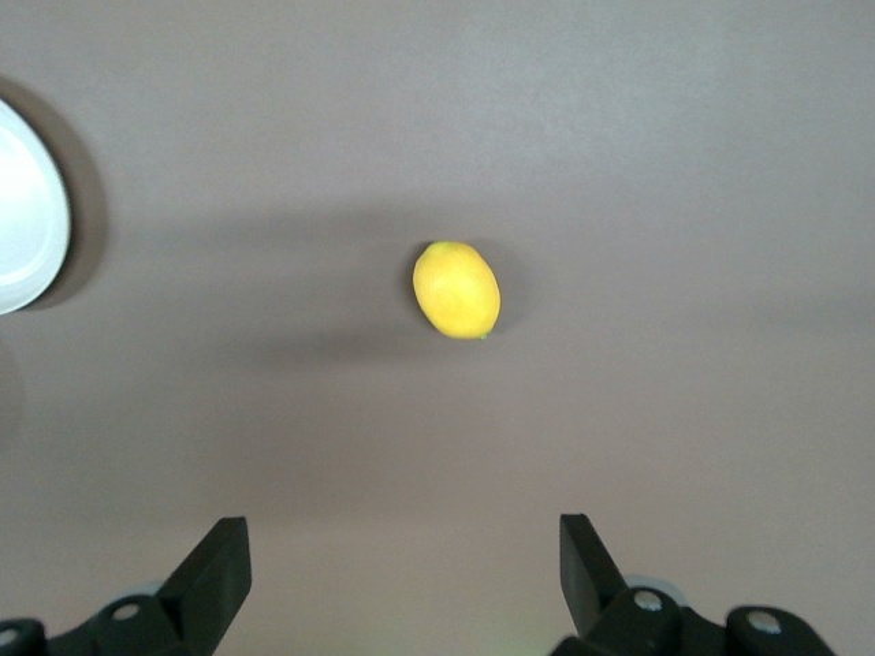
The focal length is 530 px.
Input: Which way should I jog the tool to line it up with the plate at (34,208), left or right?
Output: Easy: left.
Input: How much more forward travel do the fingers need to be level with the lemon?
Output: Roughly 25.5 centimetres ahead of the tips.
Input: Compute the x-y correction (end-effector frame, no approach) needed to point the gripper at the lemon.
Output: Translate 2.4 centimetres right and 6.9 centimetres up.
Input: What is the forward (approach-axis) distance from the jaw tips to the plate?
Output: 28.5 centimetres in the pointing direction.
